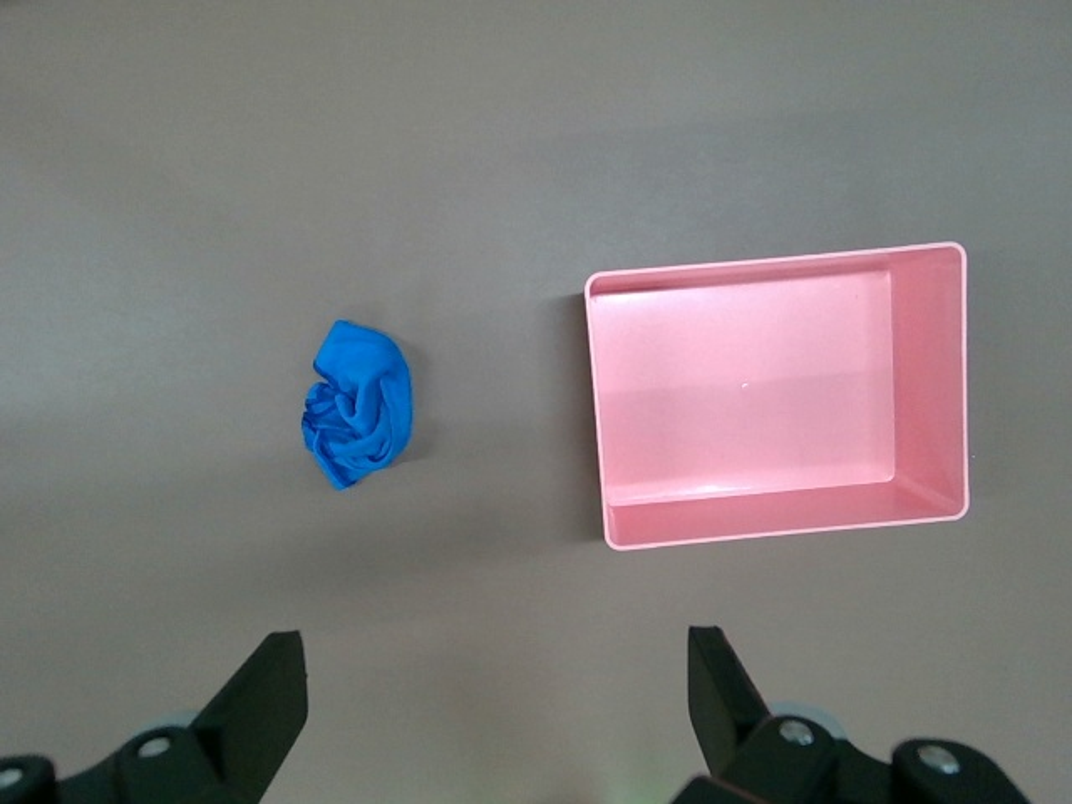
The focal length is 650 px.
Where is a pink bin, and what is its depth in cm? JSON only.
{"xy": [783, 394], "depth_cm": 64.1}
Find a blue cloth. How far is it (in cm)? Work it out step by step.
Location: (359, 411)
Opposite edges: (343, 488), (375, 332)
Span in pixels = √((375 - 343)² + (488 - 332)²) = 159 px
Actual span ≈ 15.4 cm
Distance from the camera = focal length · actual span / span in pixels = 650 · 15.4 / 159 = 63.0 cm
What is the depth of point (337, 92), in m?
0.606
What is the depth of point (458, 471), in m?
0.658
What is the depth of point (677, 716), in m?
0.691
